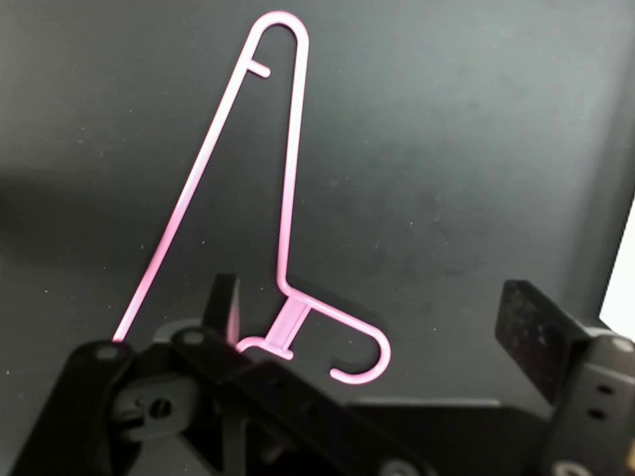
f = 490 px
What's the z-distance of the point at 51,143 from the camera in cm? 32.5
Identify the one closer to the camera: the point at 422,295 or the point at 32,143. point at 32,143
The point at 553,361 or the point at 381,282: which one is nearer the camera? point at 553,361
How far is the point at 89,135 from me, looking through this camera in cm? 32.5
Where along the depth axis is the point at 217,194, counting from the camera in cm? 34.3
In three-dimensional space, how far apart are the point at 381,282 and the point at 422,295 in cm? 3.3
